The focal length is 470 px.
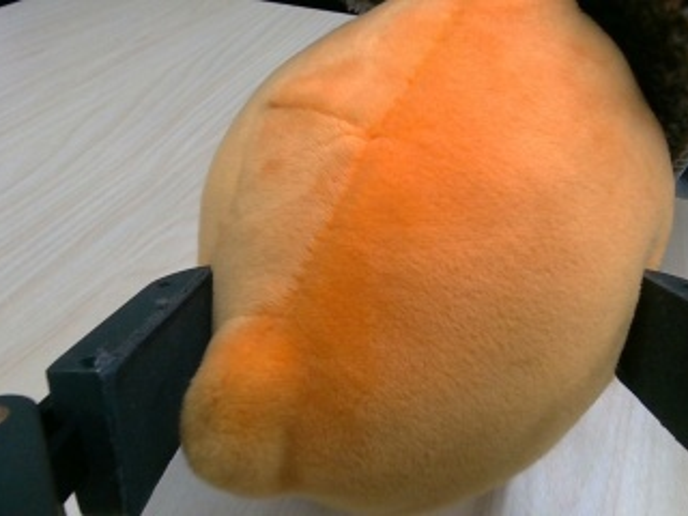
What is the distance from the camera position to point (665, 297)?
0.254ft

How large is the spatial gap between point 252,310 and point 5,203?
23.9cm

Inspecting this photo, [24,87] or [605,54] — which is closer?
[605,54]

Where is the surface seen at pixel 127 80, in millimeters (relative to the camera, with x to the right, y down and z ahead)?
(-151, -125, 339)

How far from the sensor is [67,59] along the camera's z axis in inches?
14.48

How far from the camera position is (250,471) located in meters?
0.063

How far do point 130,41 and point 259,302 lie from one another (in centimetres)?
40.2

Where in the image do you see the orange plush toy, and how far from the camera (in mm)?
(426,267), 61 mm

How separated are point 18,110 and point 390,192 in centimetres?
34.0

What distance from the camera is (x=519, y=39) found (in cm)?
6.8

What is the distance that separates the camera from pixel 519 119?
0.210 feet

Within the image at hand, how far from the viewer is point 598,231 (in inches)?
2.54

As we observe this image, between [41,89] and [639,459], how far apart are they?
399mm

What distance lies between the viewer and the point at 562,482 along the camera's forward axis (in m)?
0.138

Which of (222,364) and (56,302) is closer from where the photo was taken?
(222,364)

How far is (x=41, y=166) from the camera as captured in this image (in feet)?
0.873

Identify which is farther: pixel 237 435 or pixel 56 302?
pixel 56 302

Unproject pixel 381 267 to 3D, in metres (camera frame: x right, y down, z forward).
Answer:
(0.005, 0.001, 0.061)
